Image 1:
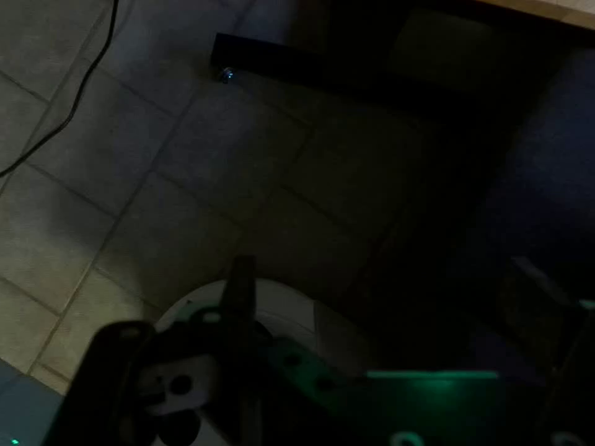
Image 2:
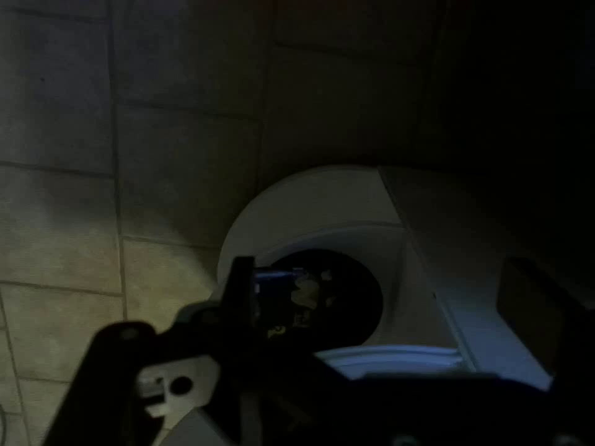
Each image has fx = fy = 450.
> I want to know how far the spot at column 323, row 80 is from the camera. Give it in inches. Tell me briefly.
Somewhere near 34.8 inches.
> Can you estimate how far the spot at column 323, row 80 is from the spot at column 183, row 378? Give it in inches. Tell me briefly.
Roughly 32.9 inches in a straight line.
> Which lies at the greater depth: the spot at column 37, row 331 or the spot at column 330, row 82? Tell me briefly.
Farther: the spot at column 37, row 331
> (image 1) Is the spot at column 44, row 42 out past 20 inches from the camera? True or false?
True
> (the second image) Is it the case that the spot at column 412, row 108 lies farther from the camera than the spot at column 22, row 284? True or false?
False
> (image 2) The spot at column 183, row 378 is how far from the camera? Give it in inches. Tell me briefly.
Approximately 4.5 inches.
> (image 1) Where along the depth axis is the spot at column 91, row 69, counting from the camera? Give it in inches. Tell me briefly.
About 45.5 inches from the camera.
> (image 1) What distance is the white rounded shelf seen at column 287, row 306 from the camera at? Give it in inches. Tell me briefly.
The white rounded shelf seen at column 287, row 306 sits about 38.0 inches away.
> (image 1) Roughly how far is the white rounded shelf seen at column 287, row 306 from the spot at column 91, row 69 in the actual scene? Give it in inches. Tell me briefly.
Looks like 31.0 inches.
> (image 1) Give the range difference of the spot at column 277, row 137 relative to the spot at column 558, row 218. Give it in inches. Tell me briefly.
17.8 inches farther.
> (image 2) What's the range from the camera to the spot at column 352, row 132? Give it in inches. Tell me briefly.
It's about 36.5 inches away.
